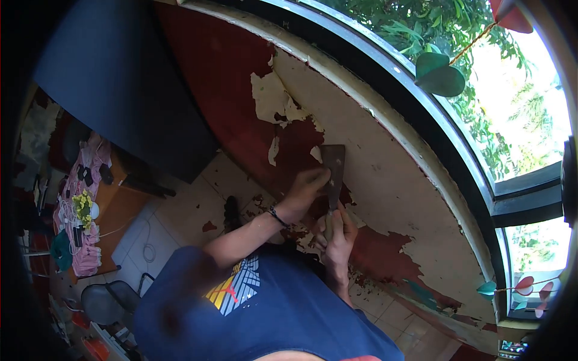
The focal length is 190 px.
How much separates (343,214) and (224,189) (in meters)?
1.328

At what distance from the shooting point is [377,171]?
27.3 cm

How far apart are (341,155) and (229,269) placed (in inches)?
12.68

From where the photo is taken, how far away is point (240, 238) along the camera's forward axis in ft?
1.167

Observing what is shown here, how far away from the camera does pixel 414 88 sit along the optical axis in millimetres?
166

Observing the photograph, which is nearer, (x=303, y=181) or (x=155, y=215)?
(x=303, y=181)

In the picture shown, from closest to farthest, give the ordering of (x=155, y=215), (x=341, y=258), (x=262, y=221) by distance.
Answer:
(x=341, y=258), (x=262, y=221), (x=155, y=215)

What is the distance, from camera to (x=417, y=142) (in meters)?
0.199

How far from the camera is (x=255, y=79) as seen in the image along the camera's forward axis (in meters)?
0.261

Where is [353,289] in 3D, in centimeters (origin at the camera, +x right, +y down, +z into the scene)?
(55.3, 101.9, 145.3)

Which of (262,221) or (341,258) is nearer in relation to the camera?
(341,258)

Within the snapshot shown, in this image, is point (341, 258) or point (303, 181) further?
point (303, 181)

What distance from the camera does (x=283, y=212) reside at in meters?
0.340

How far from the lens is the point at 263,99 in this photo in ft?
0.936

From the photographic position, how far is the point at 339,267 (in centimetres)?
31.6

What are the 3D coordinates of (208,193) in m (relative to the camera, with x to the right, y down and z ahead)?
(-0.722, 0.101, 1.425)

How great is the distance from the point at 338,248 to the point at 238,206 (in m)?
1.270

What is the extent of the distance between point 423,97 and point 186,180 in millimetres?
1635

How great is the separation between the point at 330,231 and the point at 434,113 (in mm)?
261

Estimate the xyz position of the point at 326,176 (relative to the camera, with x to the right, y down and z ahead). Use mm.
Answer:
(56, -7, 329)

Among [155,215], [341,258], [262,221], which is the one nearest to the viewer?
[341,258]

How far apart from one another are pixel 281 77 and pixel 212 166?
1.379m

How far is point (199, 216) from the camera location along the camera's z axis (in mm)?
1373
